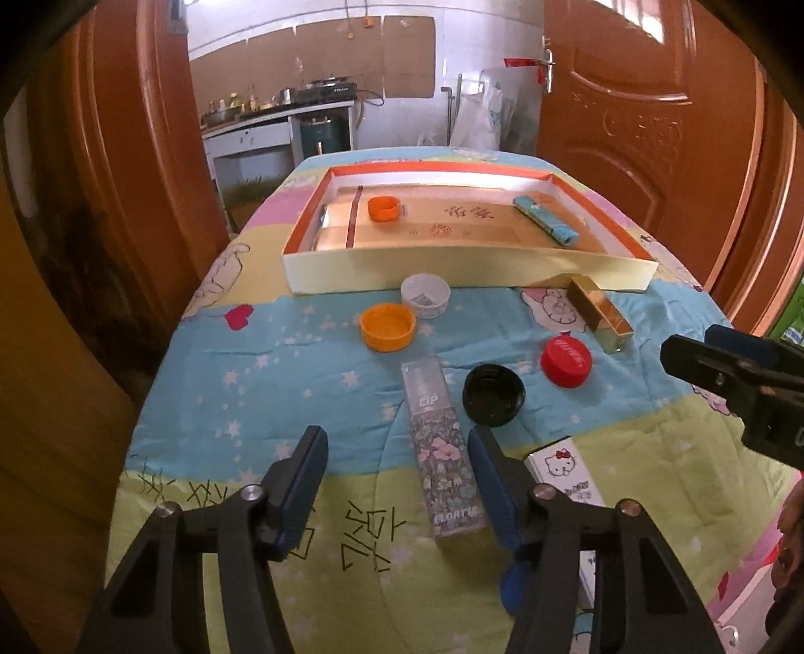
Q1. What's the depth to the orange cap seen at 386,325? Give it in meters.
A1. 0.172 meters

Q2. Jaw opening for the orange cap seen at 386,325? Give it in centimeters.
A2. 3.0 centimeters

